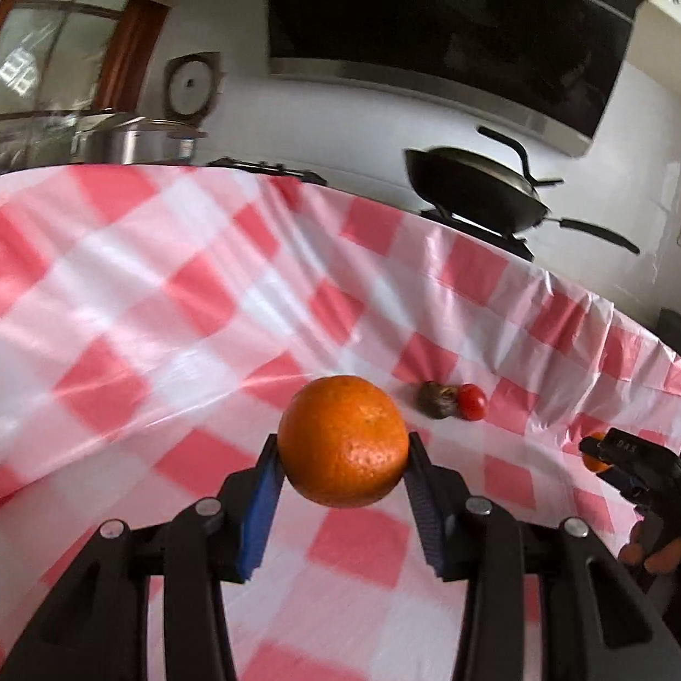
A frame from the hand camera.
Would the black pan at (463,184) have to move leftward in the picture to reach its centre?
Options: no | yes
yes
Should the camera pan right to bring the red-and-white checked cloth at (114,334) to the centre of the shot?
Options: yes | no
no
